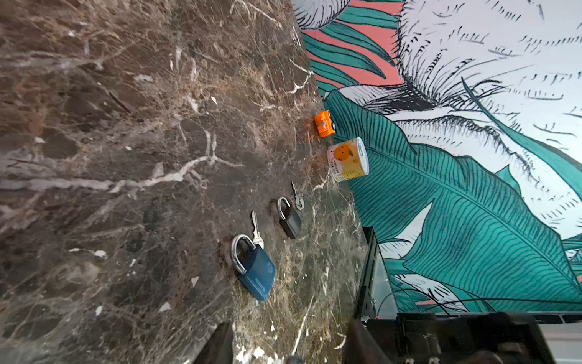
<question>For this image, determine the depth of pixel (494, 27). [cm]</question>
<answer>50.0</answer>
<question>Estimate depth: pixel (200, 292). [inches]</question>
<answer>7.9</answer>
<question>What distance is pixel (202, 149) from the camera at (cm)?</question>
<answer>23.5</answer>
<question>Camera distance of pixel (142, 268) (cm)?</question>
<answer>16.6</answer>
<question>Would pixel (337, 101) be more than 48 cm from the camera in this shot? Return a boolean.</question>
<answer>true</answer>
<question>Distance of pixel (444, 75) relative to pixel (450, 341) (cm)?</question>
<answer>55.1</answer>
